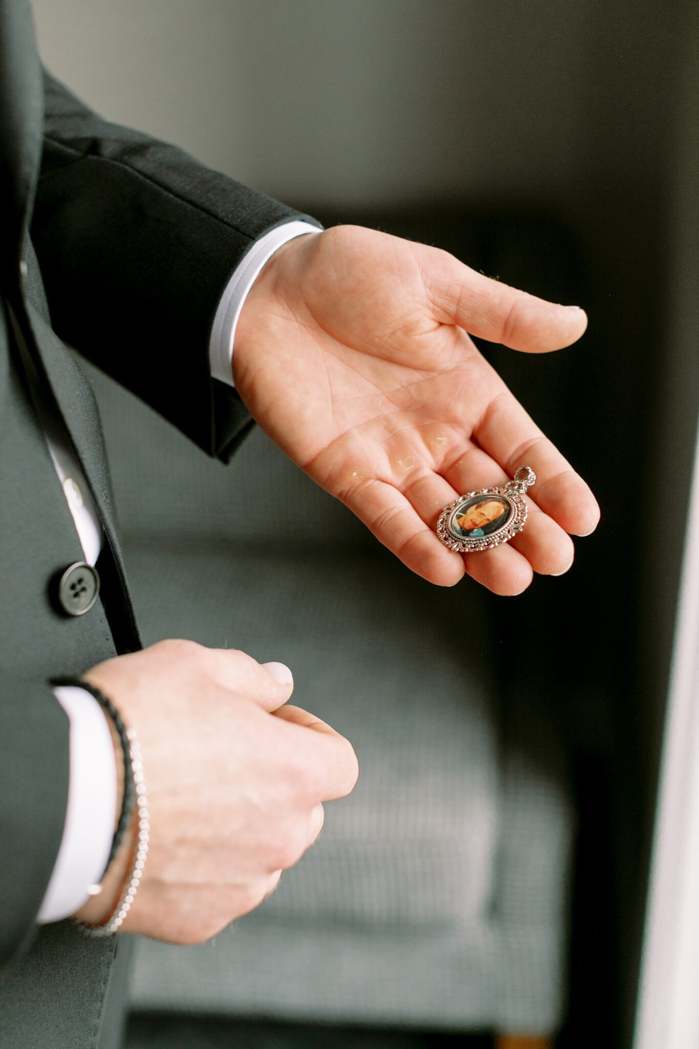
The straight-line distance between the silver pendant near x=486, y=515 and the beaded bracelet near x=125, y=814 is 22.6 cm.
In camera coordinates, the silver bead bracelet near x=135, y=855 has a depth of 34.4 cm.
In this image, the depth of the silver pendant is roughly 49.3 cm.
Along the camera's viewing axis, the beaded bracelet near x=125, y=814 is 33.9 cm out.
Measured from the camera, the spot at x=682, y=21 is 56.0 cm away.
